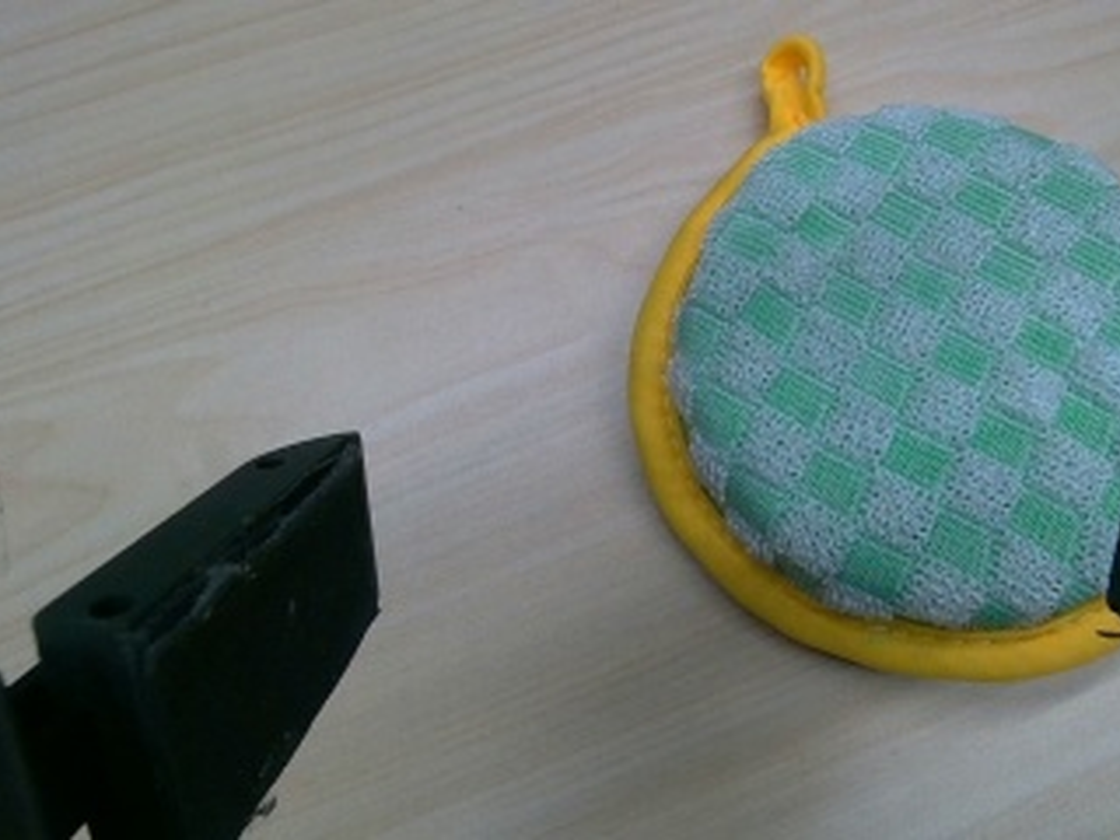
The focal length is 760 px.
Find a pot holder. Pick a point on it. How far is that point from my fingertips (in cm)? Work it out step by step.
Where the fingertips would meet: pixel (737, 470), depth ≈ 11.4 cm
Pot holder: pixel (943, 383), depth ≈ 14.0 cm
Ahead = object depth - fingertip depth = 14.0 - 11.4 = 2.6 cm
Right of the fingertips ≈ 4.0 cm
Down from the fingertips ≈ -1.4 cm
Distance = √(ahead² + right² + down²) = √(2.6² + 4.0² + (-1.4)²) = 5.0 cm
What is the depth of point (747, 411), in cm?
13.8
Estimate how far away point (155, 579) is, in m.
0.061
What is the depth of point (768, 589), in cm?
14.7
